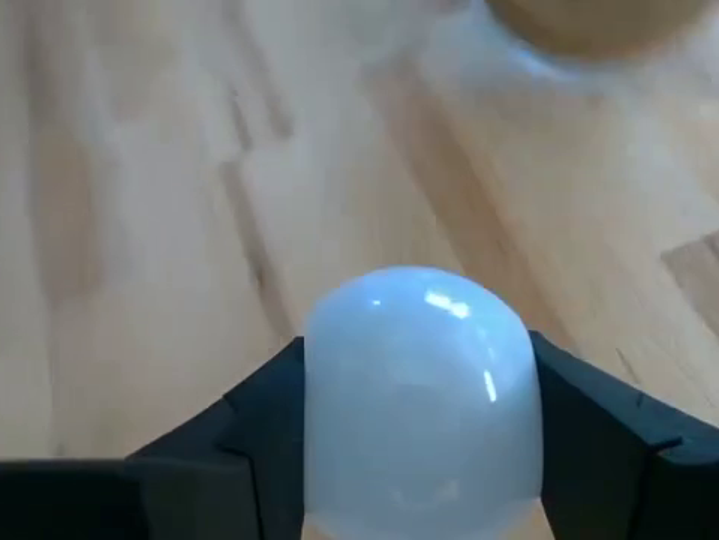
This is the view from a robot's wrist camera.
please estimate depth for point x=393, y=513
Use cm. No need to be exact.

About 8 cm

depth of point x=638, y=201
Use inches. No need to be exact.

About 9 in

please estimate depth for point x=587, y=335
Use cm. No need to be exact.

About 20 cm

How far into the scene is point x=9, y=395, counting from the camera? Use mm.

About 197 mm

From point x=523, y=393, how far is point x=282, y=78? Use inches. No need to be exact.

About 9 in

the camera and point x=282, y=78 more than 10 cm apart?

Yes

